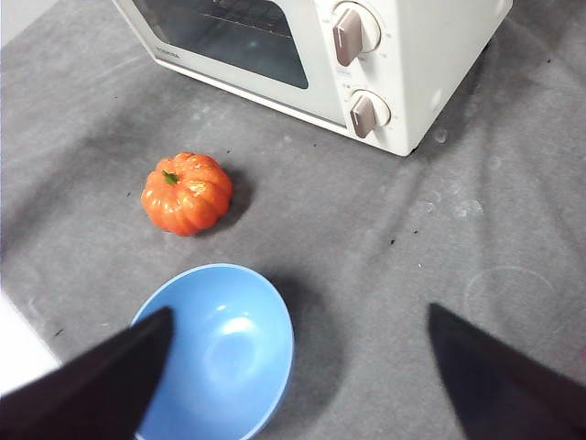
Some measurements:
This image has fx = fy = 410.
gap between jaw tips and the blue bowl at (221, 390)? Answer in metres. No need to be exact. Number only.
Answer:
0.24
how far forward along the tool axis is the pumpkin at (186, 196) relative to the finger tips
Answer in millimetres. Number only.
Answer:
254
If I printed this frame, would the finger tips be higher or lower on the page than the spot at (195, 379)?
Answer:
higher
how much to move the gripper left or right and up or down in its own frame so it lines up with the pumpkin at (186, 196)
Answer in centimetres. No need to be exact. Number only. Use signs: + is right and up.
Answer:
(-10, -5)
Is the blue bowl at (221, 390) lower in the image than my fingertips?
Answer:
yes
